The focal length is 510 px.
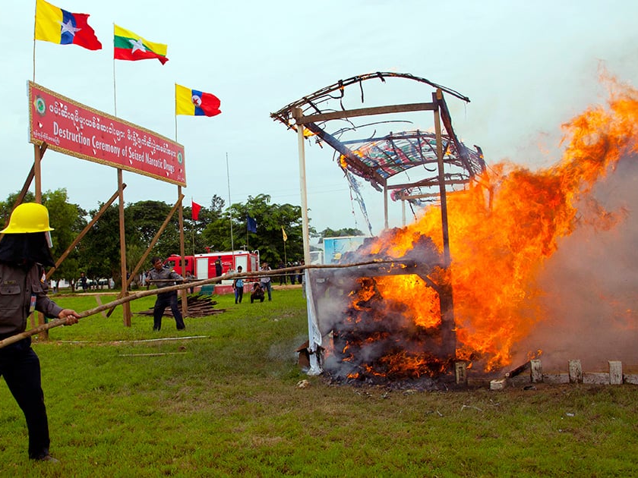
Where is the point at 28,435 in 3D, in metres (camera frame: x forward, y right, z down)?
(4.98, -2.83, 1.92)

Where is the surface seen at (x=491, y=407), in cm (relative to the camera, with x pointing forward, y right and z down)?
(546, 185, 181)

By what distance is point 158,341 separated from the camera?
10549mm

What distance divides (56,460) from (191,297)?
14918 millimetres

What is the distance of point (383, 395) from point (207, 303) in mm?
12527

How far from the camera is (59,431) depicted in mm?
5266

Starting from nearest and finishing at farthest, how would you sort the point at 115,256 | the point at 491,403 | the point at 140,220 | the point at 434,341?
the point at 491,403, the point at 434,341, the point at 115,256, the point at 140,220

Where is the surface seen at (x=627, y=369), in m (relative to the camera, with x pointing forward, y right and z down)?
(5.97, 3.63, 1.54)

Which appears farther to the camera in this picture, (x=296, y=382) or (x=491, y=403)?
(x=296, y=382)

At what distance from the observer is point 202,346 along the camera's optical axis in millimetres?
9804

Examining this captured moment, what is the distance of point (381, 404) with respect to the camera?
586cm

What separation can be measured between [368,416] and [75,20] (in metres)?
10.4

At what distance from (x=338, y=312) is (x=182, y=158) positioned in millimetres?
9832

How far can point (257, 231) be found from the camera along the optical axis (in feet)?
139

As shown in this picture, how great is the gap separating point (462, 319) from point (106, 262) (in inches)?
1661

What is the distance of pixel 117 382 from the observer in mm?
7235

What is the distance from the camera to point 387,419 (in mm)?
5256

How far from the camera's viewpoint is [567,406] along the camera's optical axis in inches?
208

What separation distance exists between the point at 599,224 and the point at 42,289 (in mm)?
7219

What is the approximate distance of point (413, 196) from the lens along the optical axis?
13.8 metres

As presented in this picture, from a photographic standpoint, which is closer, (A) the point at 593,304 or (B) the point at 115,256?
(A) the point at 593,304

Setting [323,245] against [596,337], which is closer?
[596,337]

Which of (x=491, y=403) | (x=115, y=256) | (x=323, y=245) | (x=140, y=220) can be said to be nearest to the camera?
(x=491, y=403)
